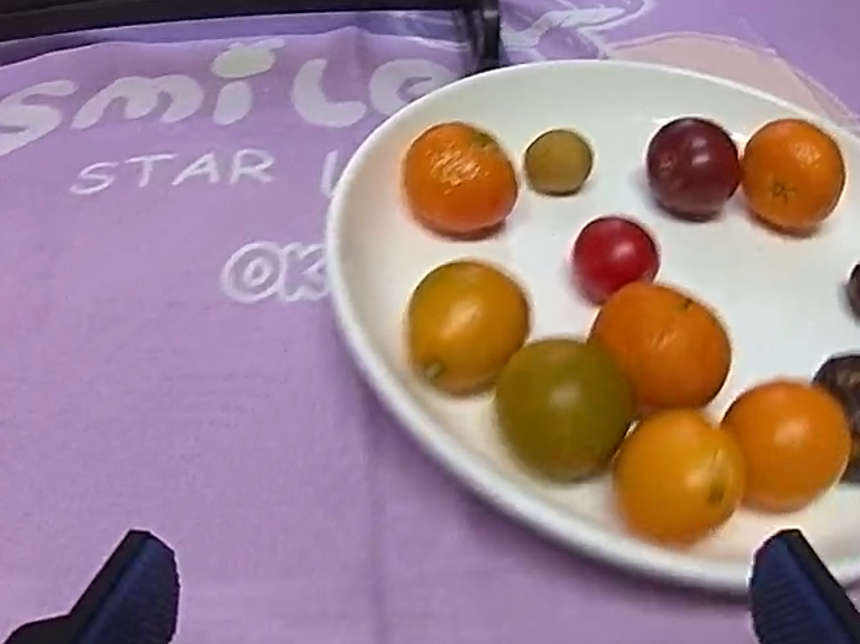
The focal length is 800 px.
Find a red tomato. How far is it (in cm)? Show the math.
Location: (615, 252)
Opposite edges: (574, 272), (652, 236)
Apparent span = √((652 - 574)² + (272 - 236)²) = 86 px
Real span ≈ 3.0 cm
Depth = focal length · real span / apparent span = 800 · 3.0 / 86 = 27.9 cm
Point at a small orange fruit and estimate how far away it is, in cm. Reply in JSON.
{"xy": [788, 163], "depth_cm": 29.8}
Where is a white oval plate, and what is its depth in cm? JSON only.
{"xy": [774, 287], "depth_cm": 29.8}
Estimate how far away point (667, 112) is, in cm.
35.1
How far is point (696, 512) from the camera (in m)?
0.191
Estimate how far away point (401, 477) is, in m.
0.232
